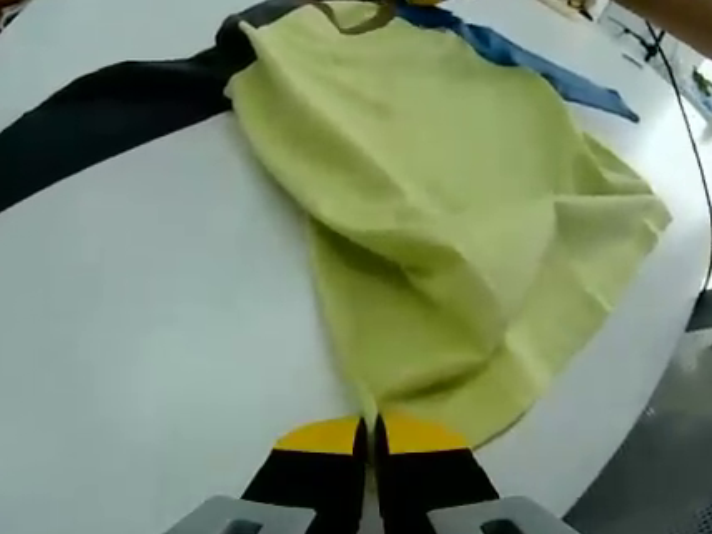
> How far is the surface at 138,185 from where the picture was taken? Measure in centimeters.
The surface at 138,185 is at a depth of 15.7 cm.
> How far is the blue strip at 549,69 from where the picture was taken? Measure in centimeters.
The blue strip at 549,69 is at a depth of 36.9 cm.
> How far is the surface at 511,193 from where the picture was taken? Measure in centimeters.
The surface at 511,193 is at a depth of 20.0 cm.
